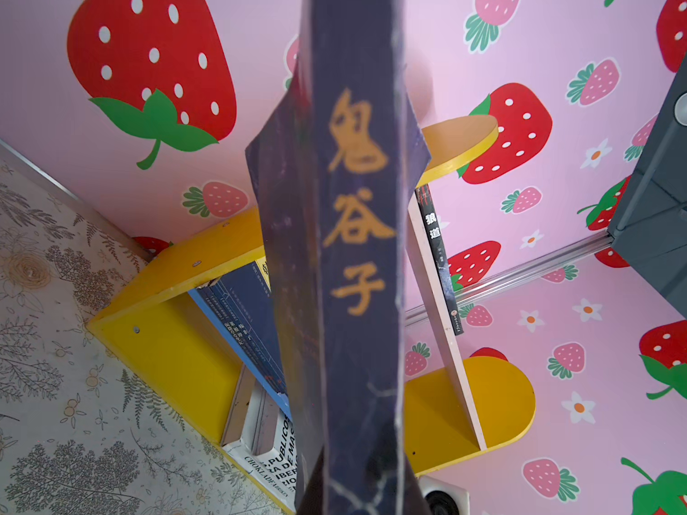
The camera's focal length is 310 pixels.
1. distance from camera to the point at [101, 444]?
0.342 m.
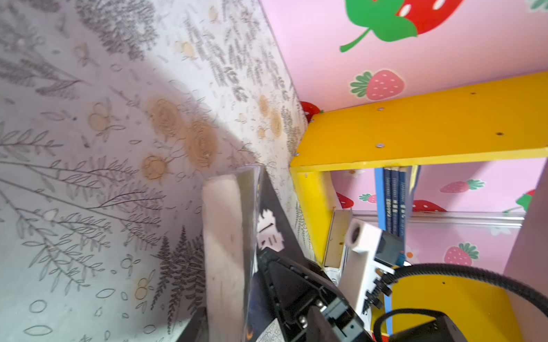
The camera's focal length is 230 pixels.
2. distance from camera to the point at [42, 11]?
0.119 m.
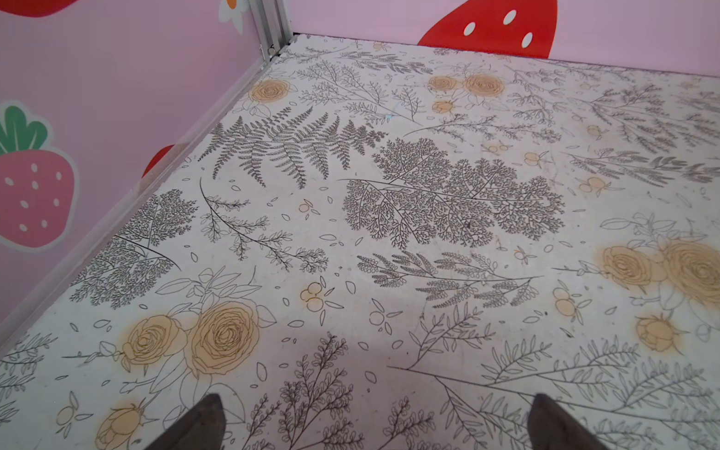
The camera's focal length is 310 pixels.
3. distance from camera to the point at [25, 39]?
0.222 m.
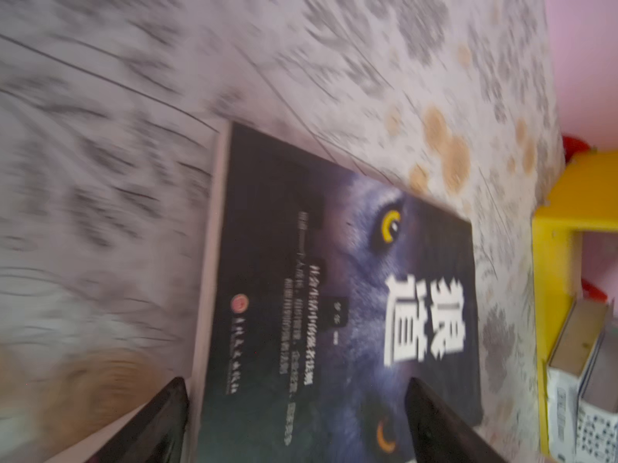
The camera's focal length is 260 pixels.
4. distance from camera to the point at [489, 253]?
0.285 m.
